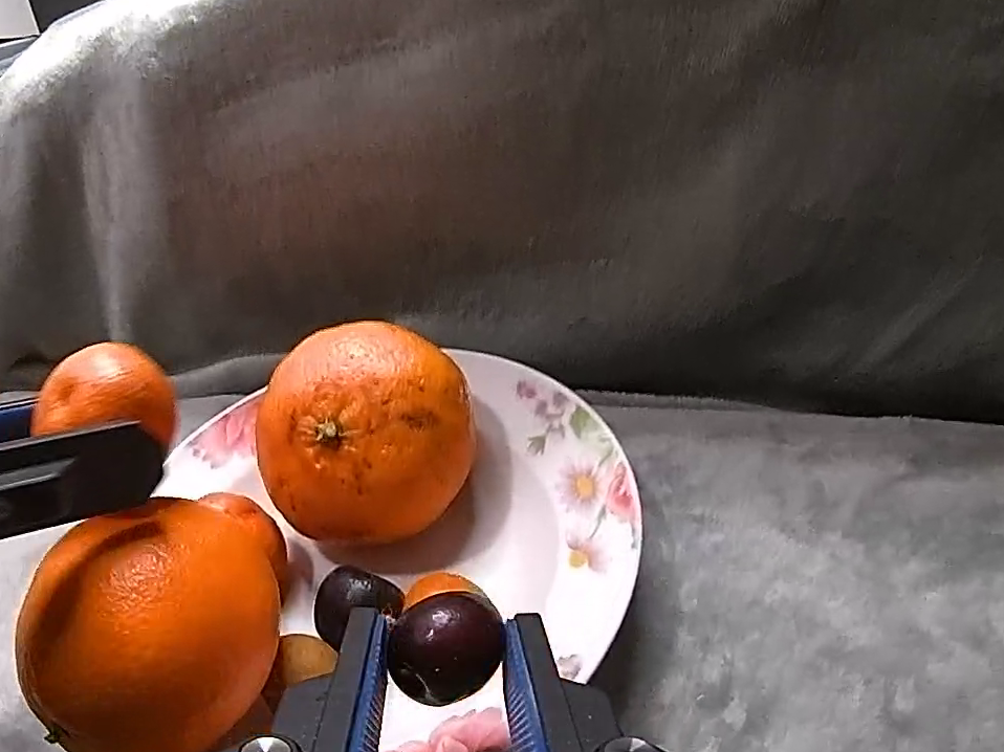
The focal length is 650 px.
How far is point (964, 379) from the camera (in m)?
0.19
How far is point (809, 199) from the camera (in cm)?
17.5
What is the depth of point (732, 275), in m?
0.20
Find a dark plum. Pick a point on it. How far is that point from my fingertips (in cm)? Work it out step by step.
Where the fingertips would meet: at (441, 646), depth ~ 12.9 cm
Dark plum: at (446, 647), depth ~ 11.2 cm
Ahead = object depth - fingertip depth = 11.2 - 12.9 = -1.7 cm
Right of the fingertips ~ 0.1 cm
Down from the fingertips ~ -0.5 cm
Straight-line distance = sqrt(ahead**2 + right**2 + down**2) = sqrt((-1.7)**2 + 0.1**2 + (-0.5)**2) = 1.8 cm
